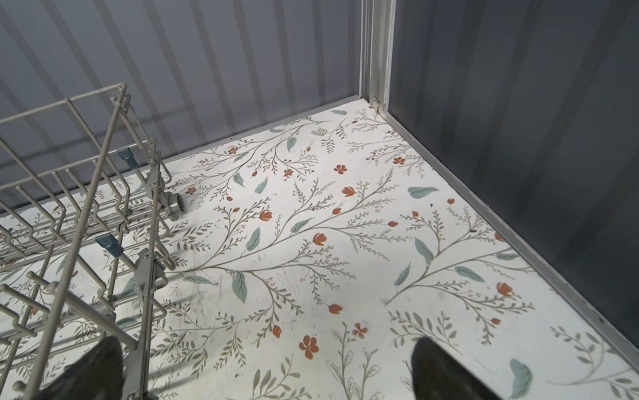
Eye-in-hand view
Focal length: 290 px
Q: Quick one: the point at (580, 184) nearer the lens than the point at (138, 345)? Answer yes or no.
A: No
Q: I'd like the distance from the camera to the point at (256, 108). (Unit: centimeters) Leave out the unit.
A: 49
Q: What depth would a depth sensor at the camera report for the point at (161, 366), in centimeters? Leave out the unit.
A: 25
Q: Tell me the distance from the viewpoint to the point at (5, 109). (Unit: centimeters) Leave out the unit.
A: 34
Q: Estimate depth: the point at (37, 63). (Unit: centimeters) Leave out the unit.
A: 32
